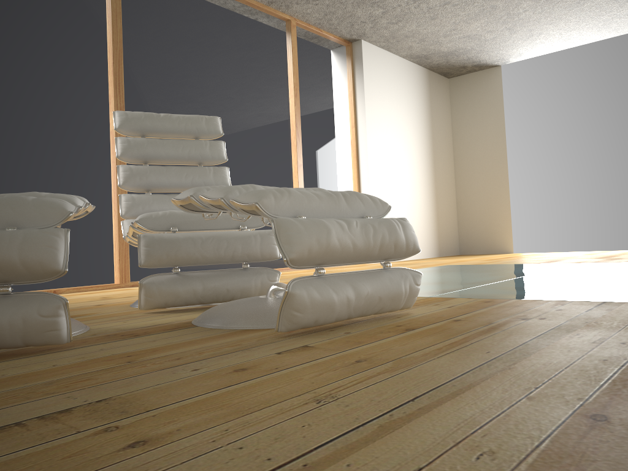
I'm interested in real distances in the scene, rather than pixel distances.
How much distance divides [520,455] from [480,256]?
20.1 ft

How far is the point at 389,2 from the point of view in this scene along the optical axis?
5.06 meters

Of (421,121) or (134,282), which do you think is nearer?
(134,282)

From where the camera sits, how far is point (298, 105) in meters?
5.26

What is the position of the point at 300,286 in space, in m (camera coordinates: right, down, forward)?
(-0.03, 0.17, 1.36)

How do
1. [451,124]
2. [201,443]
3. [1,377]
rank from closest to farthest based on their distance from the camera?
[201,443] < [1,377] < [451,124]

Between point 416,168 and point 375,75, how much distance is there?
1274 mm

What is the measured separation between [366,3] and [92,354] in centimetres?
457

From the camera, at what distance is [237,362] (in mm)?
1087

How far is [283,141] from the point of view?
200 inches

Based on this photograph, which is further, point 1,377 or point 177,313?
point 177,313

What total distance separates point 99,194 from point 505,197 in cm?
519

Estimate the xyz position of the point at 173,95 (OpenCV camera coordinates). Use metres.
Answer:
(-1.08, -0.94, 4.16)

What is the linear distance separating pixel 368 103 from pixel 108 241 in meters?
3.35

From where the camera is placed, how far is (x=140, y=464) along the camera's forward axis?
59 centimetres

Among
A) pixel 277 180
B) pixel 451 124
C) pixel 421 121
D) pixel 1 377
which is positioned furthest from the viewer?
pixel 451 124

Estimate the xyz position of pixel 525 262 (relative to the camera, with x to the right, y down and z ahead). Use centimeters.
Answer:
(174, 36, 448)

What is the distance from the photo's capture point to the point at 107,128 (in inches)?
146

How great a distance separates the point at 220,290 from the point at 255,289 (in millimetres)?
144

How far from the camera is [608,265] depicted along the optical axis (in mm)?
3620

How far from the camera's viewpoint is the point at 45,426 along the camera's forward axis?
2.41 ft

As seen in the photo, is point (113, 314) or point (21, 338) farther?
point (113, 314)

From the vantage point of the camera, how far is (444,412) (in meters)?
0.71
